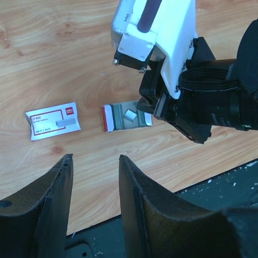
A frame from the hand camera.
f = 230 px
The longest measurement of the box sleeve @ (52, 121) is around 6.3 centimeters.
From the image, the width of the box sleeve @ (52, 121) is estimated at 3.9 centimeters.
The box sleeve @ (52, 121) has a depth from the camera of 30.8 centimeters.
